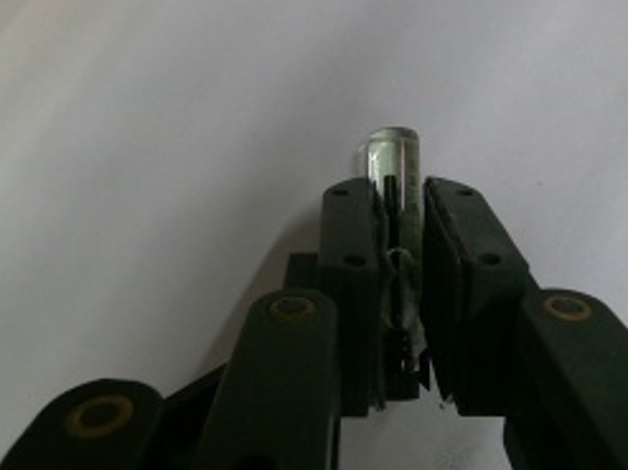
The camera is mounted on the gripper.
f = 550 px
depth reading for pixel (77, 194): 119 mm
pixel (179, 240) depth from viewpoint: 116 mm
est. distance pixel (179, 240) to pixel (34, 273): 30 mm
Euclidean pixel (288, 209)–pixel (626, 82): 78 mm
camera range to pixel (626, 82): 114 mm
pixel (491, 466) distance from viewpoint: 103 mm
pixel (542, 402) camera depth: 67 mm
pixel (288, 209) camera depth: 115 mm
